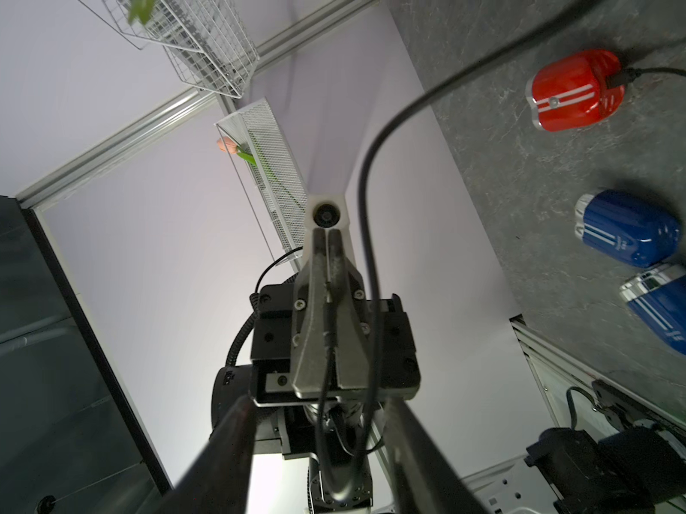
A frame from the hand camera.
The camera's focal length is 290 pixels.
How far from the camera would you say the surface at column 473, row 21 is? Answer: Depth: 366 mm.
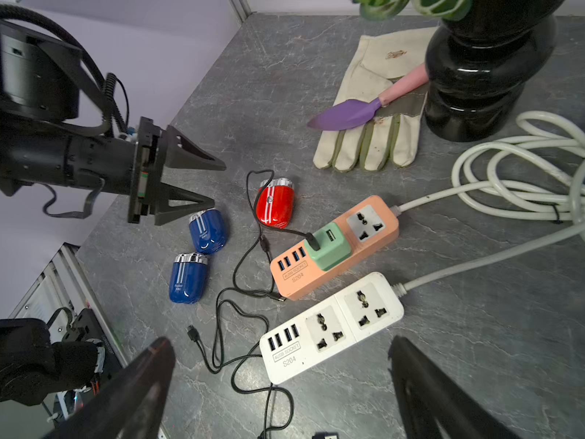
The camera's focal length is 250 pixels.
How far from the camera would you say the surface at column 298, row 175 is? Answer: Depth: 392 mm.
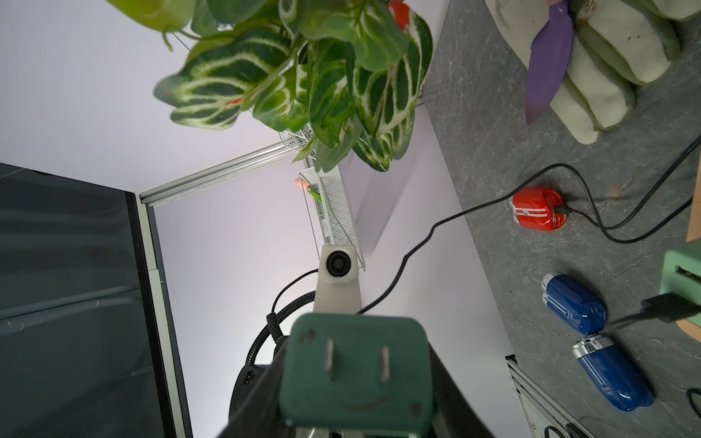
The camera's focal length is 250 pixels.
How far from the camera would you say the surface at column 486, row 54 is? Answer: Depth: 372 mm.
